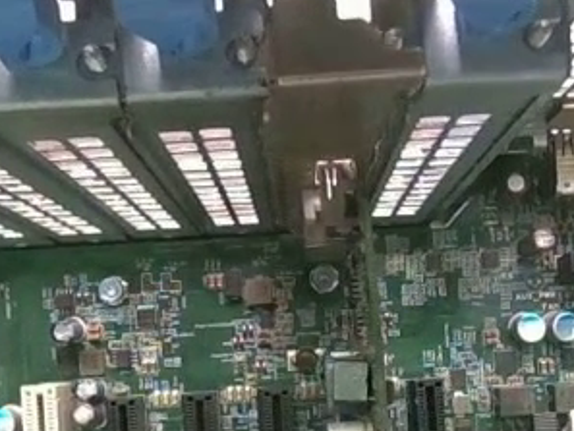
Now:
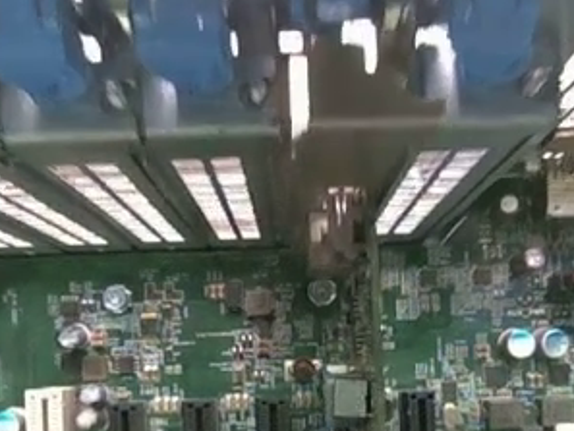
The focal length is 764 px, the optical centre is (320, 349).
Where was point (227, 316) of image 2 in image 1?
[226, 305]
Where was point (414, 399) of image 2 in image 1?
[422, 387]
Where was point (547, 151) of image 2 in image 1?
[555, 127]
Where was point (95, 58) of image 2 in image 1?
[70, 19]
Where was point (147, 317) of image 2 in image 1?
[144, 309]
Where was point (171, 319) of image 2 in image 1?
[168, 310]
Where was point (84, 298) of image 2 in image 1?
[78, 291]
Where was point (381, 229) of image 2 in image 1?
[383, 210]
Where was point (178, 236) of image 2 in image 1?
[173, 223]
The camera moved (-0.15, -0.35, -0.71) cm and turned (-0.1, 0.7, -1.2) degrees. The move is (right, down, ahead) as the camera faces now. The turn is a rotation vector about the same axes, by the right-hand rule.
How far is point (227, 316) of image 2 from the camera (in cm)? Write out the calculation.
Same point in image 1: (226, 305)
Lens distortion: small
With the camera's turn undone = (226, 305) rotated by (0.1, -0.7, 1.2) degrees = (217, 302)
Shift in y = 302 - 316 = -14 px
Pixels from centre = 302 - 349 = -47 px
Depth = (focal length * move down - pixels from centre * move ahead) / shift = (764 * (-0.35) - (-47) * (-0.71)) / (-14) = (-267.4 - 33.37) / (-14) = -300.77 / (-14) = 21.5 cm
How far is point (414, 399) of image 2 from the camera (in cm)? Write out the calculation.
Same point in image 1: (422, 387)
Lens distortion: small
With the camera's turn undone = (422, 387) rotated by (0.1, -0.7, 1.2) degrees = (412, 388)
Shift in y = 388 - 399 = -11 px
Pixels from centre = 388 - 349 = 39 px
Depth = (focal length * move down - pixels from centre * move ahead) / shift = (764 * (-0.35) - 39 * (-0.71)) / (-11) = (-267.4 - (-27.69)) / (-11) = -239.71 / (-11) = 21.8 cm
